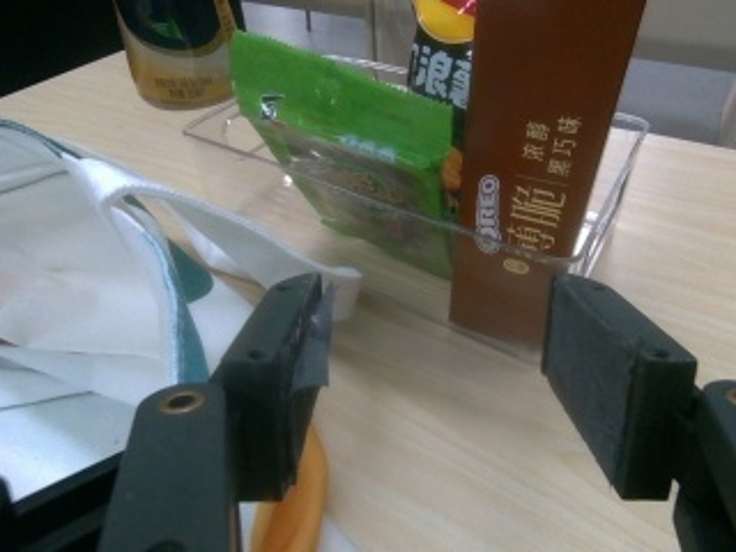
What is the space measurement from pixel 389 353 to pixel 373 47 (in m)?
1.68

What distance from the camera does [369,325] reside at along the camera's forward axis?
0.30 meters

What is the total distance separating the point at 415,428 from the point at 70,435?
0.559ft

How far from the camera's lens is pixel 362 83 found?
0.649 ft

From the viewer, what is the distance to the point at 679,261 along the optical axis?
320mm

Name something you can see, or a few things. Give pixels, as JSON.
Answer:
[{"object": "clear plastic tray", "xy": [606, 173]}]

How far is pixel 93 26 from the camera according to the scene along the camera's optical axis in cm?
134.0

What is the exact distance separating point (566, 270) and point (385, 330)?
0.11 meters

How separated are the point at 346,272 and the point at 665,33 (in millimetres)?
1521

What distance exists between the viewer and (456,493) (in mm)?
221

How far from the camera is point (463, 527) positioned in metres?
0.21

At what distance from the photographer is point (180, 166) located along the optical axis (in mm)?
449

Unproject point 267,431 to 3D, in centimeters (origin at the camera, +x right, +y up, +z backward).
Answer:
(-1.5, -2.3, -7.4)

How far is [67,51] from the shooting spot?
4.276 ft

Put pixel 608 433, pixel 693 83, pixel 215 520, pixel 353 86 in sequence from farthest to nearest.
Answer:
pixel 693 83 > pixel 353 86 > pixel 608 433 > pixel 215 520

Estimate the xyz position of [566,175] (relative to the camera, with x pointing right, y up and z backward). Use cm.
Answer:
(7.8, 3.9, -19.1)

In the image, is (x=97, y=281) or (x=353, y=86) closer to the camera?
(x=353, y=86)

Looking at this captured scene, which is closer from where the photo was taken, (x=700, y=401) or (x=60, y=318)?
(x=700, y=401)
